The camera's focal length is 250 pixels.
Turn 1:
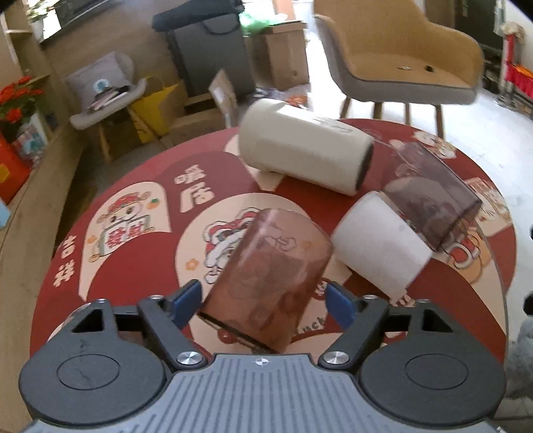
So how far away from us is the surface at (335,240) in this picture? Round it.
about 7 in
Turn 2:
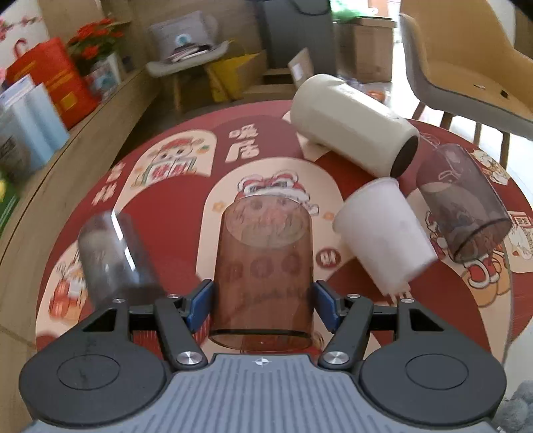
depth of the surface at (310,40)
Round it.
about 48 in
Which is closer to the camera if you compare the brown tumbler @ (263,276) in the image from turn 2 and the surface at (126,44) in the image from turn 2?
the brown tumbler @ (263,276) in the image from turn 2
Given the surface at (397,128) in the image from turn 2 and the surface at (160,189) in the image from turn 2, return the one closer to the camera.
the surface at (397,128) in the image from turn 2
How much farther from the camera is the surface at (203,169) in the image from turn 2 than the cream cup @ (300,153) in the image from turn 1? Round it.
3 in
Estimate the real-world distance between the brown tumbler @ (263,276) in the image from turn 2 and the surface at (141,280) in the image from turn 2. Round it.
about 4 in
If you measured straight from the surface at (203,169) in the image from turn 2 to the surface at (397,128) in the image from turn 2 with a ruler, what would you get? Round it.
about 9 in
